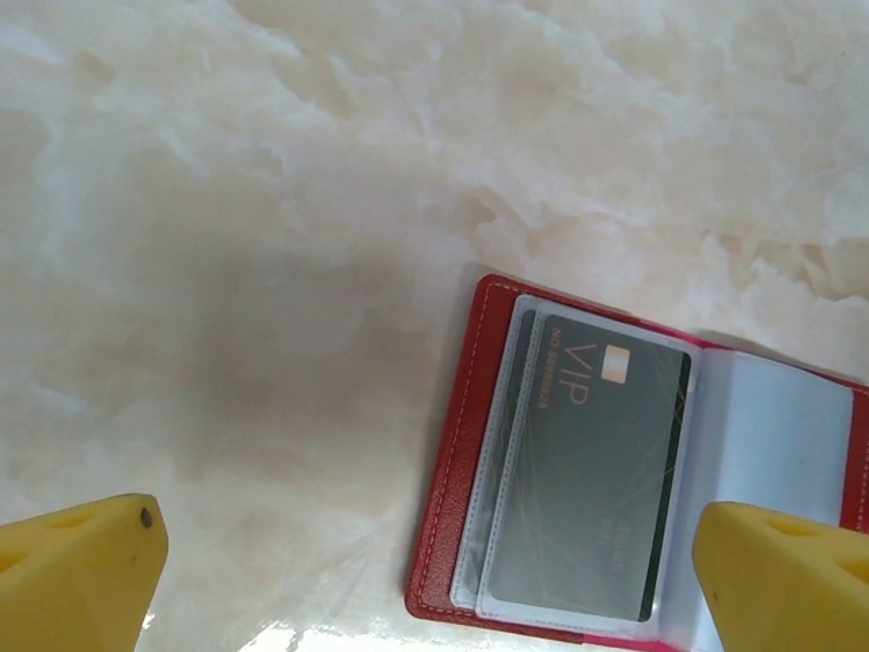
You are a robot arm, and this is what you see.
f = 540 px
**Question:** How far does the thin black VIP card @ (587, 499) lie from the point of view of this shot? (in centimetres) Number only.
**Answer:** 16.2

